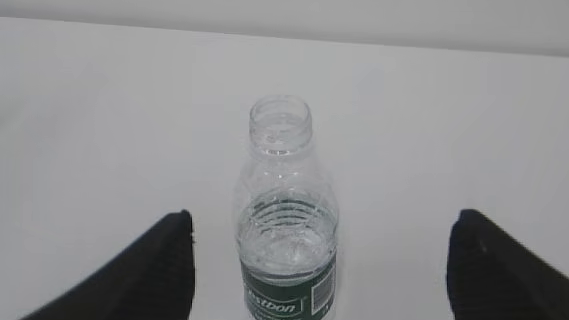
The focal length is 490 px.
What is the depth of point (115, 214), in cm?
40.2
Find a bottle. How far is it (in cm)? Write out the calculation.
Location: (285, 207)
Edge pixels: (236, 222), (337, 211)
Span in the image = sqrt((337 - 236)^2 + (222 - 211)^2) = 102 px
Actual span ≈ 5.5 cm
Distance = focal length * actual span / span in the image = 490 * 5.5 / 102 = 26.4 cm
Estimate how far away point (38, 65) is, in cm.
56.8
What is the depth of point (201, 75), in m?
0.552
